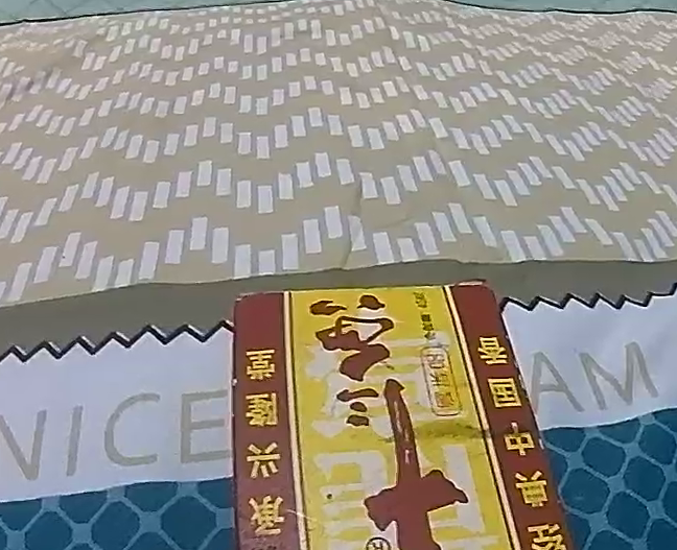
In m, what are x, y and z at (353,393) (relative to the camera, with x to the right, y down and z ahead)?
(0.003, 0.023, 0.121)

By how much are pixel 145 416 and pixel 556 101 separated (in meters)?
0.24

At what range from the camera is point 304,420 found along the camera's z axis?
117 millimetres

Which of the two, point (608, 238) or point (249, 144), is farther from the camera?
point (249, 144)

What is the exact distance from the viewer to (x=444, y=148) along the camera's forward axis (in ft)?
0.80

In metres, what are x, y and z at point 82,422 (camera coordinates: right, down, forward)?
(-0.063, 0.032, 0.142)

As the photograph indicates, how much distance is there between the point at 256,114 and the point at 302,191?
0.198 ft

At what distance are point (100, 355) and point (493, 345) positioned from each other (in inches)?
3.86

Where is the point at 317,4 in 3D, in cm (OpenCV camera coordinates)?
(-1.8, -16.2, 36.0)

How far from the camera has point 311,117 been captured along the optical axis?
0.25 meters

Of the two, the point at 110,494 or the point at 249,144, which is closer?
the point at 110,494

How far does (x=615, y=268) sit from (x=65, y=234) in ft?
0.58

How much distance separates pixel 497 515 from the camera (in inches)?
4.05

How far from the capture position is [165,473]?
133 millimetres

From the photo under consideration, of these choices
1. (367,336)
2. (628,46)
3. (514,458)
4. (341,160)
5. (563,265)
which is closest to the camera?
(514,458)

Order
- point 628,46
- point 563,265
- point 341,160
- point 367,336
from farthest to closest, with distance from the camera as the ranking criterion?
point 628,46, point 341,160, point 563,265, point 367,336

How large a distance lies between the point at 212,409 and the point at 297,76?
184 millimetres

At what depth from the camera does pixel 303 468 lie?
109mm

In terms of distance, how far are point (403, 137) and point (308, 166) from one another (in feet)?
0.14

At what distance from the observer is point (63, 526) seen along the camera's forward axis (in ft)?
0.40

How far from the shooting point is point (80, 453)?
13.6cm

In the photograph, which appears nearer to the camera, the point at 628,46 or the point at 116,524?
the point at 116,524

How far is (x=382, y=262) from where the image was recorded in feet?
0.62
